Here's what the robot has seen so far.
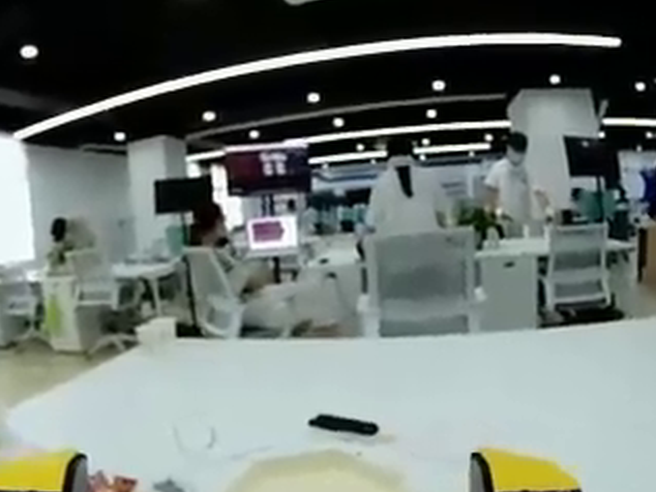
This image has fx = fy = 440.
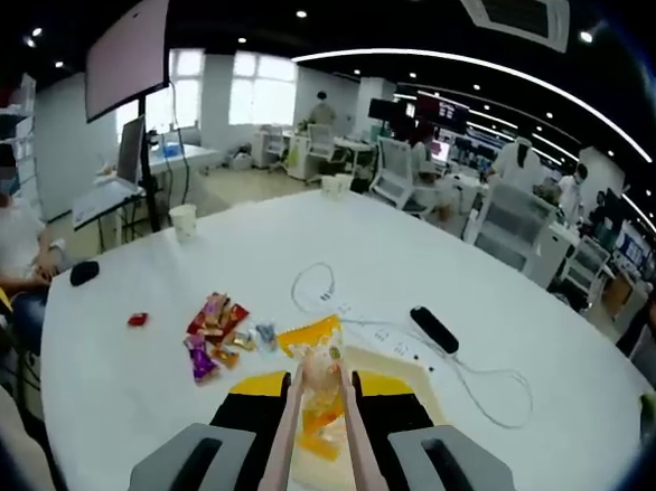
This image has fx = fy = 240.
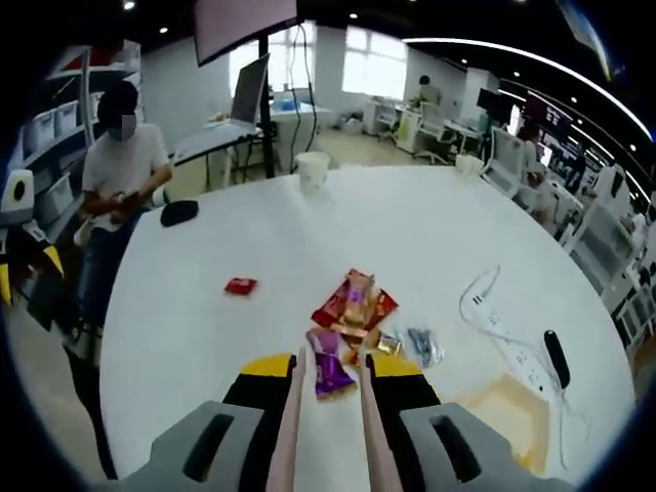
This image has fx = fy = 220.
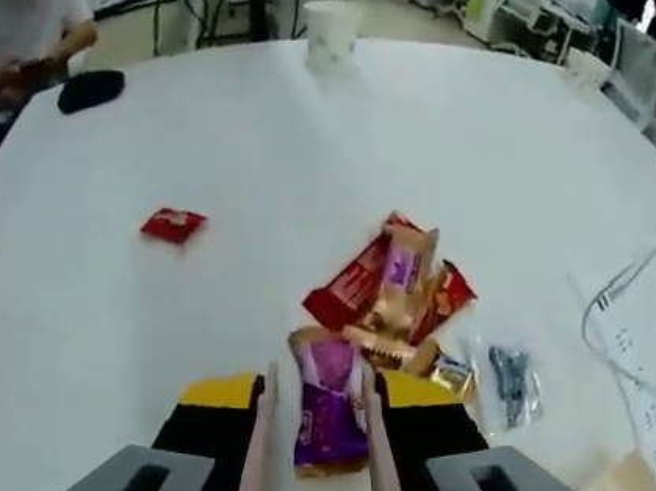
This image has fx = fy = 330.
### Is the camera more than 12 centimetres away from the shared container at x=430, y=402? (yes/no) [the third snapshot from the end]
yes

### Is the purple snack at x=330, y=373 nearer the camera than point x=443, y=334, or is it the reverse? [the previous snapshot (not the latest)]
the purple snack at x=330, y=373

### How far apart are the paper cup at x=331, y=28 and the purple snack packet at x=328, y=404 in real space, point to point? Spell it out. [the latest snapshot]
thirty-seven centimetres

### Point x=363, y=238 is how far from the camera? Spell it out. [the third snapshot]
thirty-seven centimetres

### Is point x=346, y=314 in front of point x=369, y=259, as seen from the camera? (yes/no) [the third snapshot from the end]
yes

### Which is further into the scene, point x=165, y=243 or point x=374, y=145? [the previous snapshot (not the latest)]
point x=374, y=145

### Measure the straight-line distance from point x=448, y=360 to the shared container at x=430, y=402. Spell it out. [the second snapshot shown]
eleven centimetres

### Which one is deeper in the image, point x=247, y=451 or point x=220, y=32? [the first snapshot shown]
point x=220, y=32

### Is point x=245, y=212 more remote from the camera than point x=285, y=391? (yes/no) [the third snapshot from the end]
yes

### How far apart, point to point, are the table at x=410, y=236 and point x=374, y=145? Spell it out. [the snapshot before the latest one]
three hundred seventy-two centimetres

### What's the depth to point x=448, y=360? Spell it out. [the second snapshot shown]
thirty-three centimetres

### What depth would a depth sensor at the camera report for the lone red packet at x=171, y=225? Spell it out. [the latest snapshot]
twenty-one centimetres

